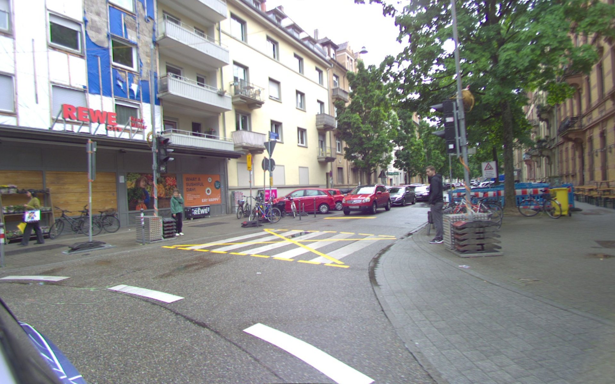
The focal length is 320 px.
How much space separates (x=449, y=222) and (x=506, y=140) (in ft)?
30.2

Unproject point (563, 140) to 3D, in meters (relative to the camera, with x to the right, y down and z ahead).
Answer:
(21.82, -4.09, 26.70)

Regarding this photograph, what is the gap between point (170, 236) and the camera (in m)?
10.1

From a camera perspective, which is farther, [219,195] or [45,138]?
[219,195]

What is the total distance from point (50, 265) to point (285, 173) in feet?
64.5

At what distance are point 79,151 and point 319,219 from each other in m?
11.2

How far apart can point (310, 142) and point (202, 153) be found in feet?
49.1

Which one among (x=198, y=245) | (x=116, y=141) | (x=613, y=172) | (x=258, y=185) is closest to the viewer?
(x=198, y=245)

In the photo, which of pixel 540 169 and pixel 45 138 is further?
pixel 540 169

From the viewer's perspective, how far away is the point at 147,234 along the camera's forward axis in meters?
9.61

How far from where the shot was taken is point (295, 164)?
90.7 feet

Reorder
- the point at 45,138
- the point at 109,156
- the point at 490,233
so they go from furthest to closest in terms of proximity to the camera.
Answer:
the point at 109,156, the point at 45,138, the point at 490,233

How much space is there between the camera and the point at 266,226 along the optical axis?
14.0 meters

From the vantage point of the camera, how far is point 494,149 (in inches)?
1316

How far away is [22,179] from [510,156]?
19.0 meters

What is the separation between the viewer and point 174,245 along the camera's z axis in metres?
9.83

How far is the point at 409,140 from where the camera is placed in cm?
4394

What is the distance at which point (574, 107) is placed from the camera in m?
23.3

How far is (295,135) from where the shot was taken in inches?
1096

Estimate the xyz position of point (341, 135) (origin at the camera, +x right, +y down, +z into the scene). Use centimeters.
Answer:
(365, -512, 3033)

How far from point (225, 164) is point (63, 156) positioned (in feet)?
29.6

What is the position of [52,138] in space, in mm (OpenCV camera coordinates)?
(-8440, -1731, 10776)
